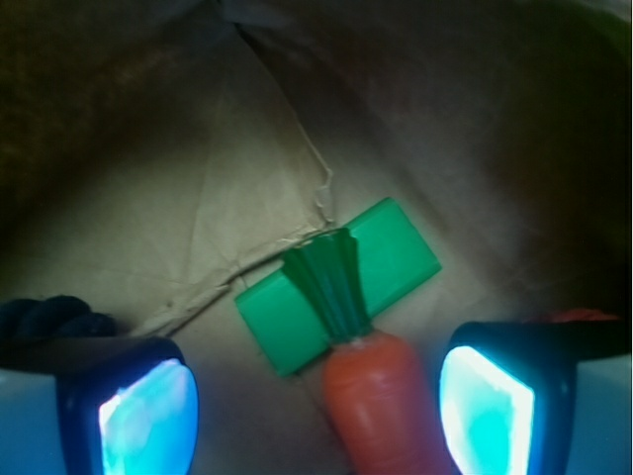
**Need the farther of the spot at (x=324, y=342) and the spot at (x=22, y=217) from the camera. Reply in plain English.**
Between the spot at (x=324, y=342) and the spot at (x=22, y=217), the more distant from the lens is the spot at (x=22, y=217).

**i need the depth for the spot at (x=305, y=300)
Reply in plain English.**
In this image, the depth of the spot at (x=305, y=300) is roughly 0.099m.

**Let me know the depth of the spot at (x=306, y=142). Reply in plain English.**
The camera depth at the spot at (x=306, y=142) is 0.118m.

**How far back from the lens is the spot at (x=547, y=305)? Reply in plain English.**
The distance between the lens and the spot at (x=547, y=305) is 0.102m.

**What is the depth value of the spot at (x=311, y=284)? Reply in plain English.**
The camera's distance to the spot at (x=311, y=284) comes out to 0.094m.

**How much distance lies between the spot at (x=417, y=340) and the spot at (x=22, y=217), point to point? Reply in plain English.**
Straight-line distance, the spot at (x=417, y=340) to the spot at (x=22, y=217): 0.164m.

**Compute the depth of the spot at (x=417, y=340) in camera coordinates. Reply in plain English.**
The spot at (x=417, y=340) has a depth from the camera of 0.110m.

**Measure the straight-line distance from the spot at (x=547, y=305) to the spot at (x=324, y=342). Reply in plain English.**
The real-world distance between the spot at (x=547, y=305) and the spot at (x=324, y=342) is approximately 0.075m.

